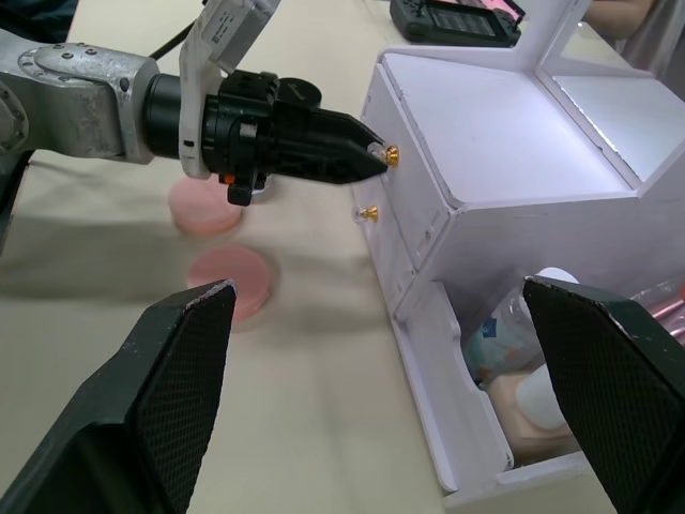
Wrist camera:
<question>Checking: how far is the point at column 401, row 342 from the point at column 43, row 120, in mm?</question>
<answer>It's about 242 mm.</answer>
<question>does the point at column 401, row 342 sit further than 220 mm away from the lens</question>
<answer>Yes</answer>
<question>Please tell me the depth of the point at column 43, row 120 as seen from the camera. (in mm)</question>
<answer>The depth is 222 mm.</answer>
